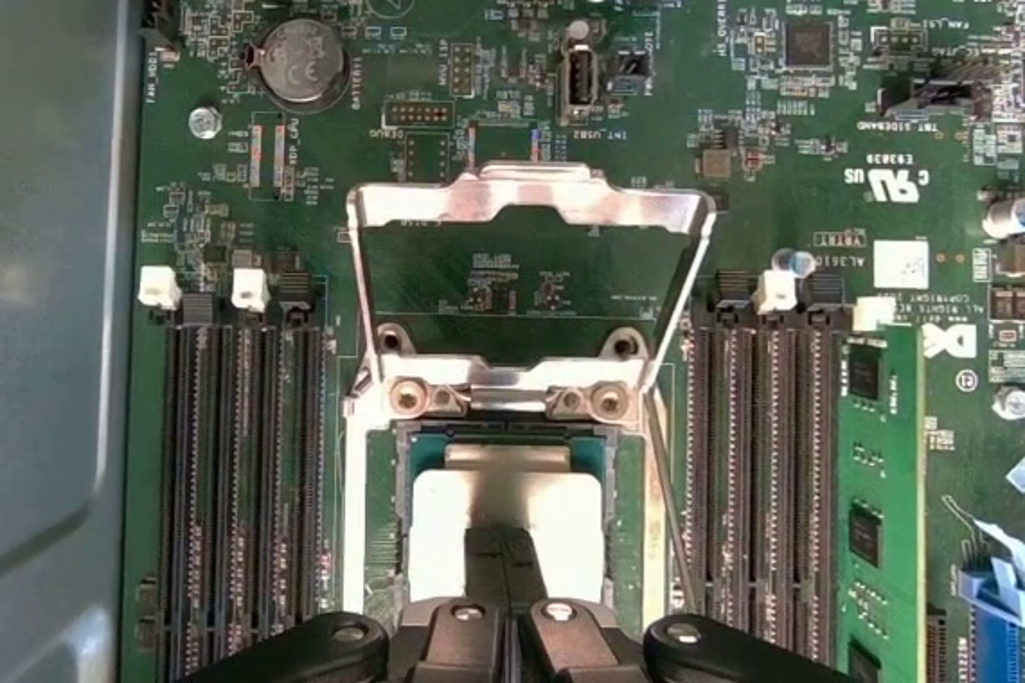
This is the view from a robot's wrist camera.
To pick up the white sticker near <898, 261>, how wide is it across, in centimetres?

1.3 centimetres

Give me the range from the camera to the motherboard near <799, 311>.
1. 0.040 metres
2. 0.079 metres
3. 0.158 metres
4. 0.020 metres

3

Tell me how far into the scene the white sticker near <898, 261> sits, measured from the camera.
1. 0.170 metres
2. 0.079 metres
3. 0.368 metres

1

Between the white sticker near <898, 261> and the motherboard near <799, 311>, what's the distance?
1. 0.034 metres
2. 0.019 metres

1

